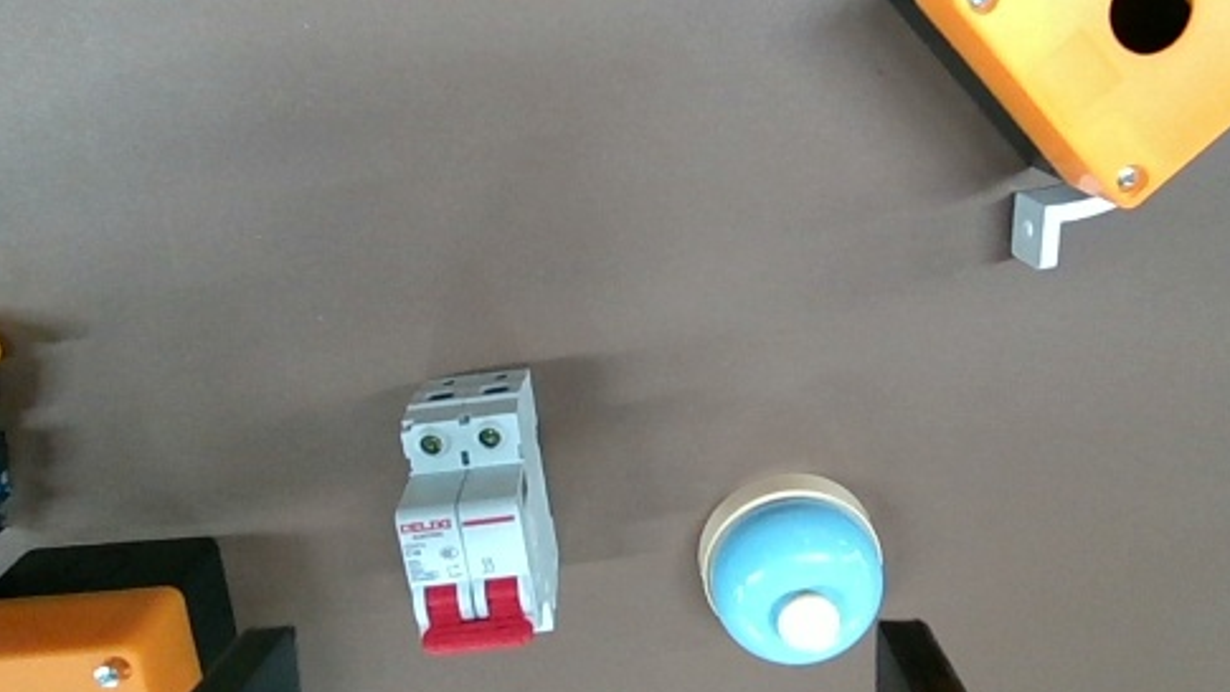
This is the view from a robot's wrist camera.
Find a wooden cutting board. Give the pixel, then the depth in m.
Not in the image
Give the pixel coordinates of a blue dome.
(792, 566)
